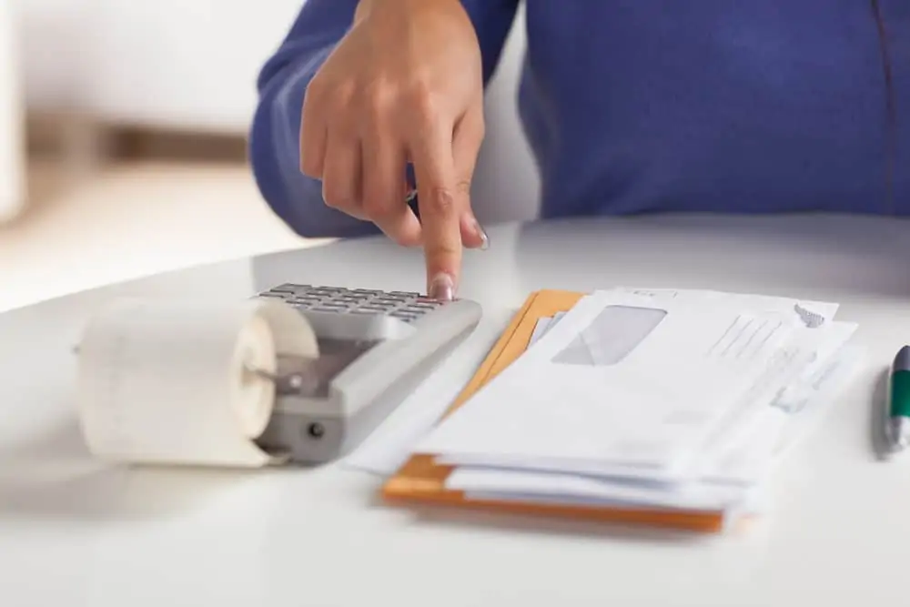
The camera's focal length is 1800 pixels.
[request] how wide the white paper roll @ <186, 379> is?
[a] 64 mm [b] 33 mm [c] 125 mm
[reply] a
